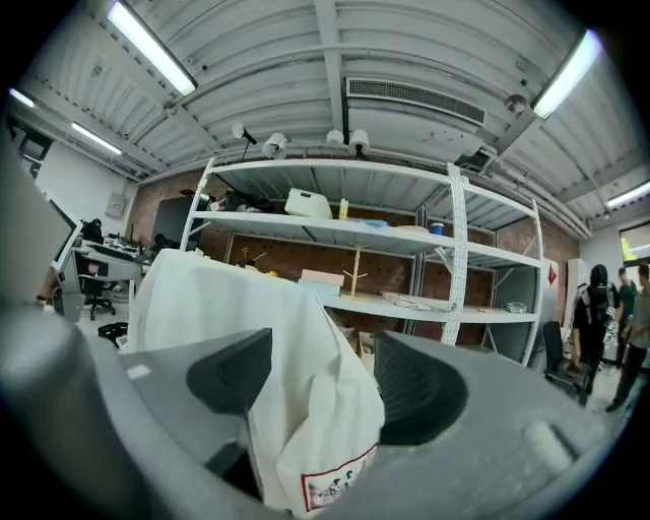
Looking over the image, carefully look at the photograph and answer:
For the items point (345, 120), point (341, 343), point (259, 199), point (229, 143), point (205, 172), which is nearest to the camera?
point (341, 343)

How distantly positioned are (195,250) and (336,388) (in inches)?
57.48

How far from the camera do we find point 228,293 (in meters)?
0.134

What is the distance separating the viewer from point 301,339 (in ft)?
0.430

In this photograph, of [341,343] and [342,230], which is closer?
[341,343]

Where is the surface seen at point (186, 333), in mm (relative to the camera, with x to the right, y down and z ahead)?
(-146, 83, 124)

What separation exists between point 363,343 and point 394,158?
6.008 ft

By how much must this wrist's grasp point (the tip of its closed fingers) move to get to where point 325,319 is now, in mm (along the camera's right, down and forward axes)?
(11, 8, 37)

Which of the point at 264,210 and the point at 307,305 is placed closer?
the point at 307,305

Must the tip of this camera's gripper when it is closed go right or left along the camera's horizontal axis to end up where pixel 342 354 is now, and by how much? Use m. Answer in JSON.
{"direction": "right", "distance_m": 0.026}

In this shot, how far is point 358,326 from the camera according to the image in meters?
1.345

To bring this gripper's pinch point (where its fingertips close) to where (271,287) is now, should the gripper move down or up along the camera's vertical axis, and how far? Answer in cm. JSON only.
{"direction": "up", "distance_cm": 2.3}

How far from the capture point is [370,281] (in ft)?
4.537

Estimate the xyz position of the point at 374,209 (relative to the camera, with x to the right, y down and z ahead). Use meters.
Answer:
(0.509, -0.455, 1.408)

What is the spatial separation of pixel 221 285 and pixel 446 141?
193.0 centimetres

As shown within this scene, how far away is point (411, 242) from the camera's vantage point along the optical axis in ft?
2.663

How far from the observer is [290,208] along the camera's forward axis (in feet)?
2.955

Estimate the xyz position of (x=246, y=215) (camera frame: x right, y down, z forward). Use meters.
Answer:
(-0.490, -0.267, 0.925)

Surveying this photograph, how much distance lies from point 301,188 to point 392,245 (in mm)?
906

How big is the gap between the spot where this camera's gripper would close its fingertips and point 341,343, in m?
0.047

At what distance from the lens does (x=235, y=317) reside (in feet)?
0.428

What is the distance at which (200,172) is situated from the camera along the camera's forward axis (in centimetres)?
195.8

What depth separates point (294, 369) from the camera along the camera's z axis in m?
0.121

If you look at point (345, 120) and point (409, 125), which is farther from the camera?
point (345, 120)

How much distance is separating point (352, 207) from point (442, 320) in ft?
3.947

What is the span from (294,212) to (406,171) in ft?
2.431

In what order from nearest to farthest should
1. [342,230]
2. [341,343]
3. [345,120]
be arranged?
[341,343] → [342,230] → [345,120]
